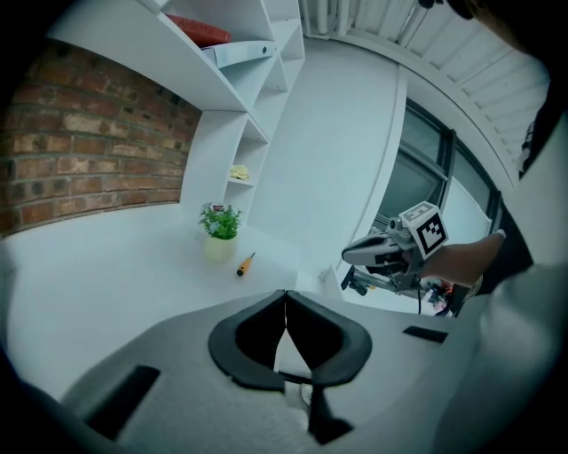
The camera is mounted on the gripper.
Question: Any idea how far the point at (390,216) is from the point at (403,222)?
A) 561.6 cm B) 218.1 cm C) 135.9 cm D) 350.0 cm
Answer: C)

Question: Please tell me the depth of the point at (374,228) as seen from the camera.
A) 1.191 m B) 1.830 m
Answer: A)

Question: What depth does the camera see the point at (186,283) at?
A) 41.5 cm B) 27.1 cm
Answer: B)

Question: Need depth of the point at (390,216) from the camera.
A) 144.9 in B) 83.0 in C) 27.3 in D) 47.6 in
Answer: D)

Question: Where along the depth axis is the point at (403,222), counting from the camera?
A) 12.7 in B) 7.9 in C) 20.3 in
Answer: B)

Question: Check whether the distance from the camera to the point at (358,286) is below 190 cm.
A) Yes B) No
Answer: A)

